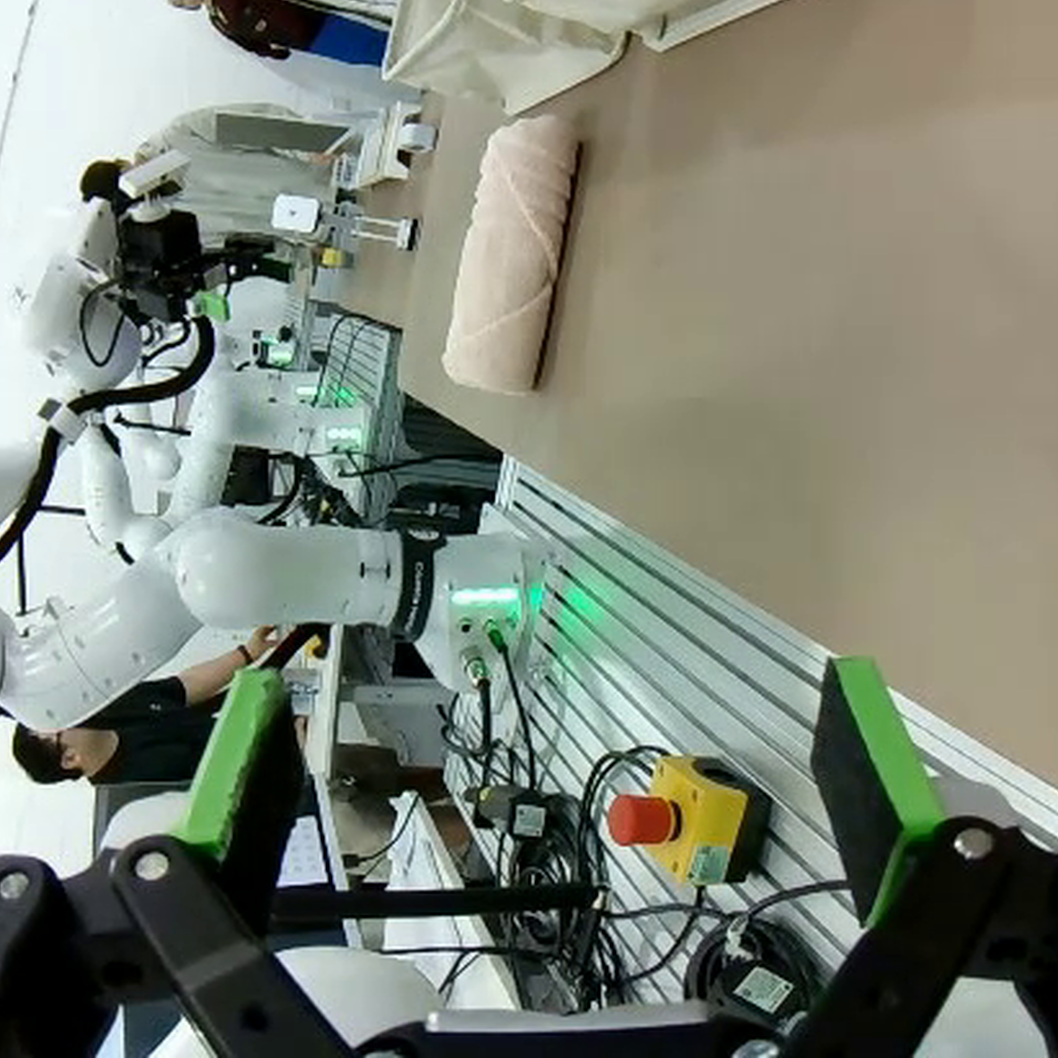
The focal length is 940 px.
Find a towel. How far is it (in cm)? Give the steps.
Pixel: (517, 251)
Edge pixels: (487, 391), (538, 117)
Apparent size = sqrt((538 - 487)^2 + (391 - 117)^2) = 279 px
Real size: about 21.3 cm
Depth = focal length * real size / apparent size = 940 * 21.3 / 279 = 71.8 cm
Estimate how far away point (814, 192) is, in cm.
43.4
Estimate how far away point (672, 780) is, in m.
0.65
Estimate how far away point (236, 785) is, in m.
0.11
